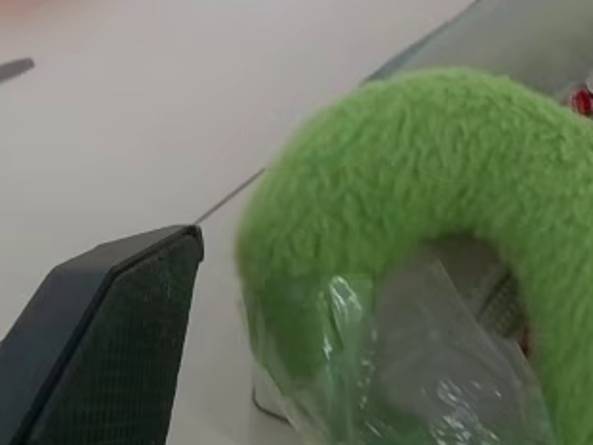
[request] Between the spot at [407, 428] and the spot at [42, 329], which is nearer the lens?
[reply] The spot at [42, 329]
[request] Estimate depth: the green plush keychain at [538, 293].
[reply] Approx. 3.5 inches
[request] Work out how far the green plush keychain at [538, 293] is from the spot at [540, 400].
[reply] Approx. 0.5 inches
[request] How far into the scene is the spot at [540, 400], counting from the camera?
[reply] Approx. 3.5 inches
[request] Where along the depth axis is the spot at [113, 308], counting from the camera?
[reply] Approx. 3.0 inches
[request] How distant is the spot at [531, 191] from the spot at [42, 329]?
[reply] Approx. 2.3 inches
